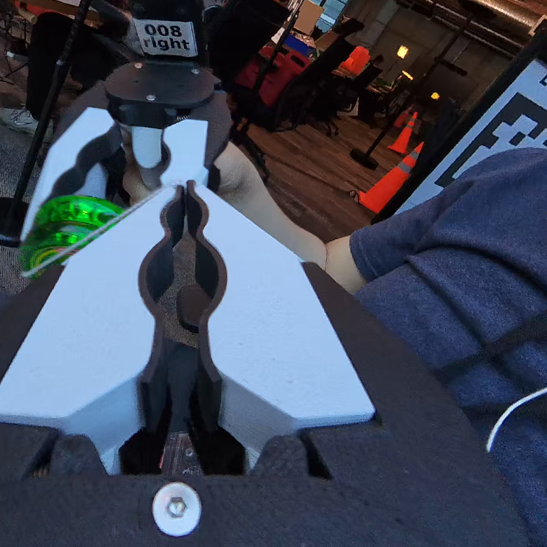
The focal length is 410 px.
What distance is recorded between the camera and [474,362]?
0.916ft

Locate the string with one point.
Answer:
(113, 222)

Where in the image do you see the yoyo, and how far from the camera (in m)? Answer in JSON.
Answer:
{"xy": [70, 232], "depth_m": 0.158}

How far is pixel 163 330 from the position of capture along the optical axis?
78 mm

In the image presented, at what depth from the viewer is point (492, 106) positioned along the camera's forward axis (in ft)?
1.946

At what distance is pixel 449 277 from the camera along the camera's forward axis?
0.328m

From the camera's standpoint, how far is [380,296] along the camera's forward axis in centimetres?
34.4

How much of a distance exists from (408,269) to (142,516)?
0.329 meters

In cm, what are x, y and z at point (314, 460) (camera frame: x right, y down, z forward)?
(0.5, 2.6, 6.6)

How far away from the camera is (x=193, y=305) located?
1.861 feet

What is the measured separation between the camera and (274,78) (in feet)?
7.893

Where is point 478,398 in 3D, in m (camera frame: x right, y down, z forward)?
(0.109, 0.067, 0.272)

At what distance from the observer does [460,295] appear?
30.8 centimetres
